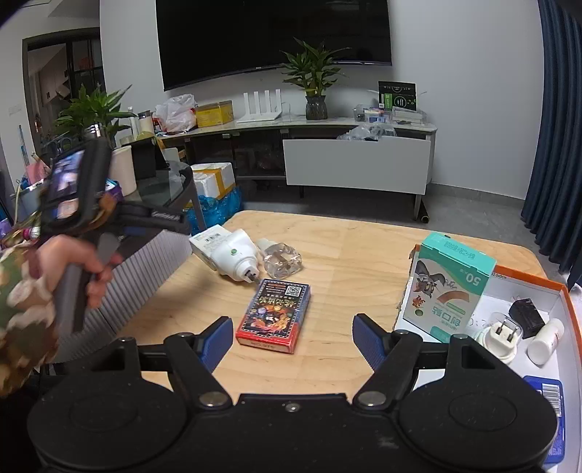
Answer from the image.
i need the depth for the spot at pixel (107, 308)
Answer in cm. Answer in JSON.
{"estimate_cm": 42.8}
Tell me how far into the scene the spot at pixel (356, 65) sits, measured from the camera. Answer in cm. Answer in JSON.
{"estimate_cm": 115.1}
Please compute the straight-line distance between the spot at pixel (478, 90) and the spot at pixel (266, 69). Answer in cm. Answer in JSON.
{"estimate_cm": 116.9}
